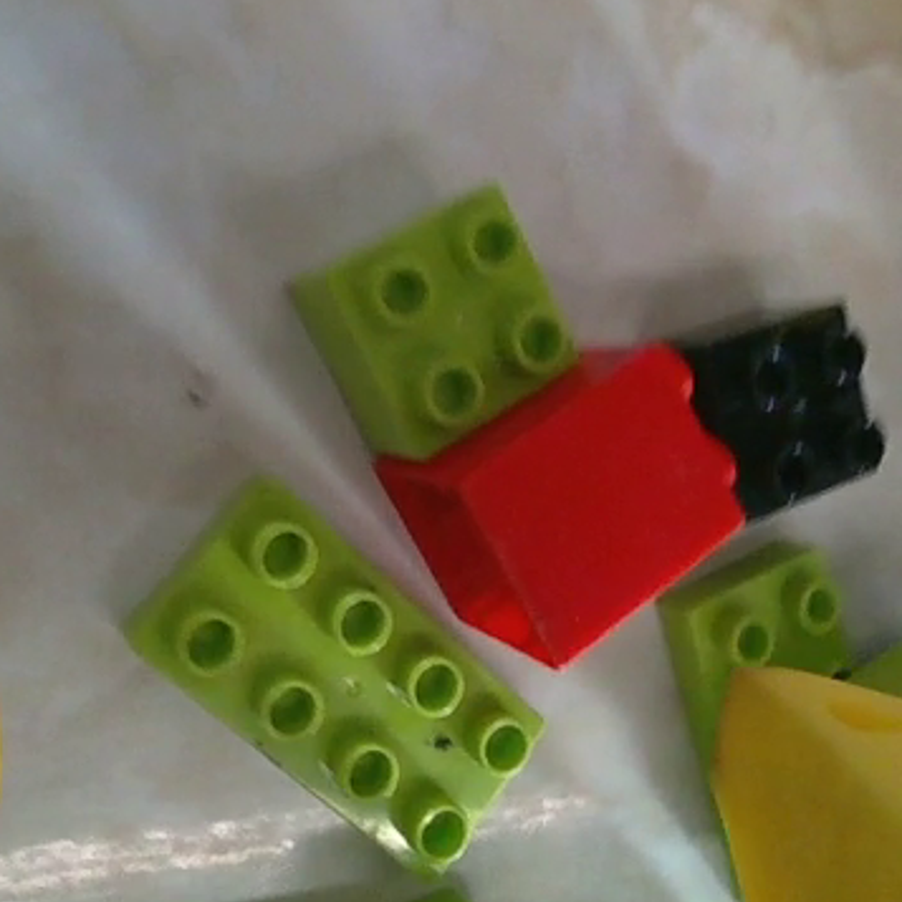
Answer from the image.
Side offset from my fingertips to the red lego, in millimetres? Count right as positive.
+32
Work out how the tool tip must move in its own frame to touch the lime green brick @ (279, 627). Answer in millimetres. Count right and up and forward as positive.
[-11, -28, +44]
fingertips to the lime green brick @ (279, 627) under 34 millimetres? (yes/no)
No
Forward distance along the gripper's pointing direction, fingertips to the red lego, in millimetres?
48
